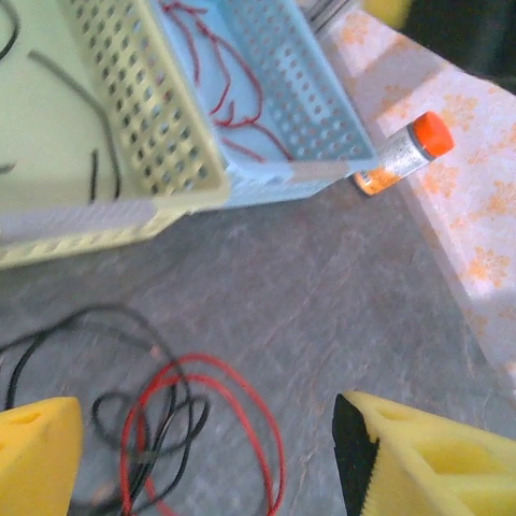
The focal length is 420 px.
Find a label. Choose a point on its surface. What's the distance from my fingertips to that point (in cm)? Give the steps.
Where the fingertips would meet: pixel (206, 415), depth ≈ 9.4 cm
Label: pixel (401, 158), depth ≈ 48.7 cm
Forward = object depth − fingertip depth = 48.7 − 9.4 = 39.3 cm
Right of the fingertips ≈ 23.1 cm
Down from the fingertips ≈ -15.1 cm
Distance = √(forward² + right² + down²) = √(39.3² + 23.1² + (-15.1)²) = 48.0 cm
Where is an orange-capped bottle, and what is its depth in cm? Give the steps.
Position in the image: (425, 139)
Edges: (390, 138), (412, 172)
Span in pixels = √((412 − 390)² + (172 − 138)²) = 40 px
Actual span ≈ 4.8 cm
Depth = focal length × actual span / span in pixels = 420 × 4.8 / 40 = 50.4 cm
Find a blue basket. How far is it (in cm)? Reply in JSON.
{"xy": [310, 115], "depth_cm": 44.2}
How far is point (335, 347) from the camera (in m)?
0.39
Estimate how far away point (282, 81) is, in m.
0.46
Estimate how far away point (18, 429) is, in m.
0.07
